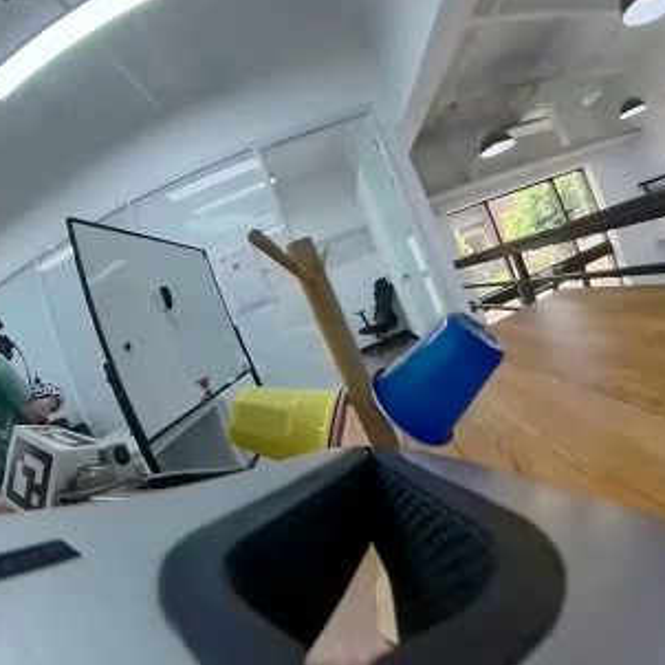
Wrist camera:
* **max dimension of the blue cup at 437,379:** 8.4 cm
* **the blue cup at 437,379 width across:** 5.2 cm
* **real distance the yellow cup at 291,434 to the blue cup at 437,379:** 11.6 cm
